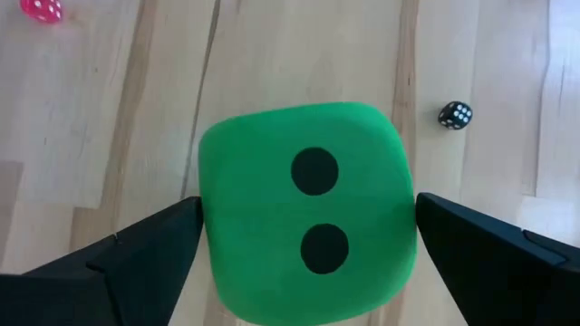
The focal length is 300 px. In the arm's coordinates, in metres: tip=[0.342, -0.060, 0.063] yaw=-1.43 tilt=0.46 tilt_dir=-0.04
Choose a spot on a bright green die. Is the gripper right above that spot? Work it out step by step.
Bright green die: pixel (308, 213)
Where the gripper would land: (317, 211)
Error right in the picture: about -0.004 m
Error up in the picture: about 0.000 m
Picture right, in the arm's axes = (cos(yaw), sin(yaw)) = (cos(-1.43), sin(-1.43)) = (0.140, -0.990)
Picture up, in the arm's axes = (-sin(yaw), cos(yaw)) = (0.990, 0.140)
Move = error right * picture right + error up * picture up = -0.004 * (0.140, -0.990) + 0.000 * (0.990, 0.140) = (-0.001, 0.004) m
Target = tip + move = (0.342, -0.060) + (-0.001, 0.004) = (0.341, -0.056) m
Length of the move = sqrt((-0.001)^2 + 0.004^2) = 0.004 m
Lined up (within 0.02 m)? 0.004 < 0.02, so yes
